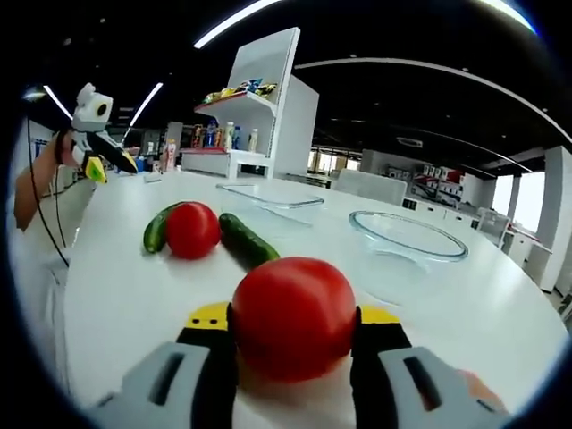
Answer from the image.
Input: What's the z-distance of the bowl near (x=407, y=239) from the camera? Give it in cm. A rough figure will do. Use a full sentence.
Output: From the lens, the bowl near (x=407, y=239) is about 25 cm away.
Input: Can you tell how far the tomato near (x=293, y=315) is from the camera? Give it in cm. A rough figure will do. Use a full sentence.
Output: The tomato near (x=293, y=315) is at a depth of 7 cm.
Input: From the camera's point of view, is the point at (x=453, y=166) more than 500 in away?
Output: No
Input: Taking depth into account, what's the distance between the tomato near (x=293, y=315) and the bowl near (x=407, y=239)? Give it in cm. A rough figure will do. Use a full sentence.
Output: The straight-line distance between the tomato near (x=293, y=315) and the bowl near (x=407, y=239) is 25 cm.
